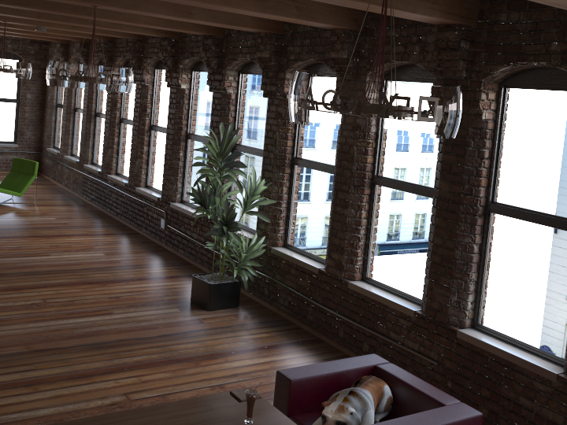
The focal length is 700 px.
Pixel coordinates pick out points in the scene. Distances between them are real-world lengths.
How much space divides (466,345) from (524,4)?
269cm

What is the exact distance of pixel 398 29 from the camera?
6.12 m

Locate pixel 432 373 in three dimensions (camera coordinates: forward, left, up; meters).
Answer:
(5.92, -1.25, -1.34)

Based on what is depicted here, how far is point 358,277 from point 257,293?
1.81 metres

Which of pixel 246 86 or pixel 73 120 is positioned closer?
pixel 246 86

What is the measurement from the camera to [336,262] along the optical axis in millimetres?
7044

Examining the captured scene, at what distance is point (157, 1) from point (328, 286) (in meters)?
3.36

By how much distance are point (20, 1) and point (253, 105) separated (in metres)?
2.92

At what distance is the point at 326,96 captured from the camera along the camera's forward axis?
2.90 metres

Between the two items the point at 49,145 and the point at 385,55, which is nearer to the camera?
the point at 385,55

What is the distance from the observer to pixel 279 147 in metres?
8.00

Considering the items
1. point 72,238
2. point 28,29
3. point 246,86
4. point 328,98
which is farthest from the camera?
point 28,29

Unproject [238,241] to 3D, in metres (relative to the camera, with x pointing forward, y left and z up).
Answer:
(7.76, 0.49, -0.31)

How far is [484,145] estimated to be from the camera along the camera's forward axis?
5.46 m

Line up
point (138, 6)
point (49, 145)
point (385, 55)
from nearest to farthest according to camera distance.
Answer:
1. point (385, 55)
2. point (138, 6)
3. point (49, 145)

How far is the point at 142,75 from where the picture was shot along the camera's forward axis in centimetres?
1143

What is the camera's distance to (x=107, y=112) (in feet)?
42.7

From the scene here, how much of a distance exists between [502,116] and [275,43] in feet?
10.4

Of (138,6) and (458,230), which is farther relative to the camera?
(138,6)

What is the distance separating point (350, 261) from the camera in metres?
6.92

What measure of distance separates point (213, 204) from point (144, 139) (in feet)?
13.1

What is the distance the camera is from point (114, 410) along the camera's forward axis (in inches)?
213

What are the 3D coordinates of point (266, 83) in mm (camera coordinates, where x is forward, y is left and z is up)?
(8091, 200, 1513)
